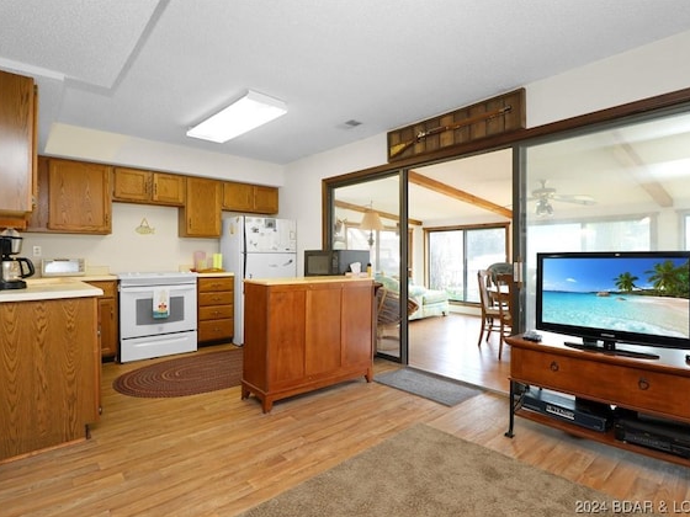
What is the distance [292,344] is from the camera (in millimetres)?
2990

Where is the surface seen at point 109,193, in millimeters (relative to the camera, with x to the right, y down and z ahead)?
(-2802, -770, 4500)

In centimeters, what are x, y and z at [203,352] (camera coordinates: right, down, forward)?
(-175, 117, 465)

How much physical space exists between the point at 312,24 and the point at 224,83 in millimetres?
1113

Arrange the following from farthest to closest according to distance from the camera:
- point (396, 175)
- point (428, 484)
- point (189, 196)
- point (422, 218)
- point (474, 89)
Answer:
point (422, 218) → point (189, 196) → point (396, 175) → point (474, 89) → point (428, 484)

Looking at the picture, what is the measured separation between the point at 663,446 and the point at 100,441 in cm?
331

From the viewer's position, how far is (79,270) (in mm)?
4435

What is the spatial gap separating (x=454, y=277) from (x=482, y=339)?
3.38 m

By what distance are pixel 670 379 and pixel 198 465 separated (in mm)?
2601

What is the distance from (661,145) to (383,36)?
1.97 m

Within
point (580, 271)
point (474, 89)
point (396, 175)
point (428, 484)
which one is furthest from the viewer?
point (396, 175)

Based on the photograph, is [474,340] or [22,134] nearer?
[22,134]

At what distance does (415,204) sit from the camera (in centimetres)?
753

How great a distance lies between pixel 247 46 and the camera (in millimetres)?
2474

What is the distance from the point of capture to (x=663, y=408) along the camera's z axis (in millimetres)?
1876

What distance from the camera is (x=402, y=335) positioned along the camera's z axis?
4119 mm

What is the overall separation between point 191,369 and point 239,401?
113cm

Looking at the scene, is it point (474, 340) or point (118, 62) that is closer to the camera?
point (118, 62)

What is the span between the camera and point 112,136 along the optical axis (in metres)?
4.36

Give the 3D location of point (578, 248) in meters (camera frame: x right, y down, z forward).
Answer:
(1.76, -0.08, 2.72)

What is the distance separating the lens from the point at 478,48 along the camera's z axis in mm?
2447

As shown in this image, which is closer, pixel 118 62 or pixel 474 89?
pixel 118 62

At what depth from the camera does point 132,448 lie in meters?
2.34
